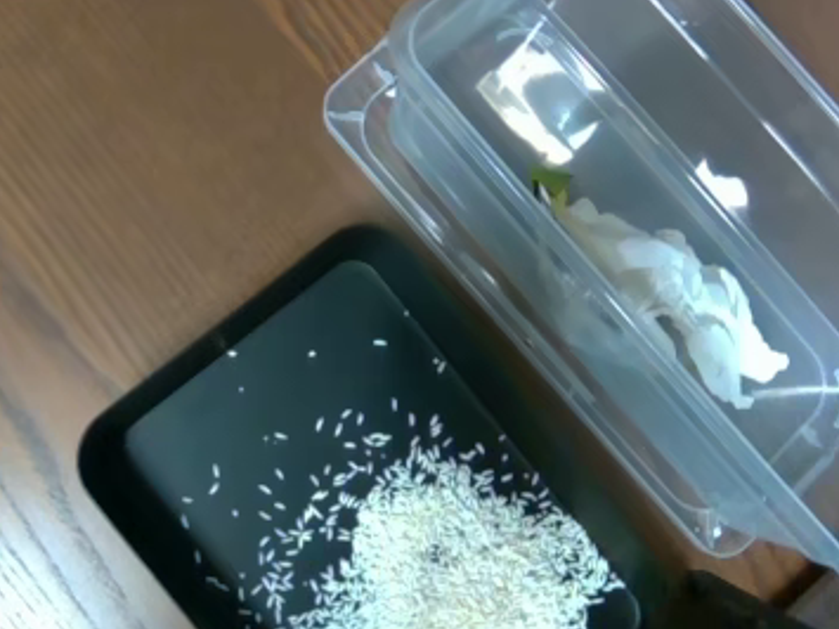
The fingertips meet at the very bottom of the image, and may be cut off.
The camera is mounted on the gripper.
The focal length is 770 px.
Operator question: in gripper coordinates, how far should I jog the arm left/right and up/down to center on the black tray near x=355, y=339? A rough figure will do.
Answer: Move the gripper 1 in to the right and 4 in down.
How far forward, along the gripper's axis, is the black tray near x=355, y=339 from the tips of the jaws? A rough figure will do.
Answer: Something like 11 in.
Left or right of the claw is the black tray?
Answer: From what I can see, right.
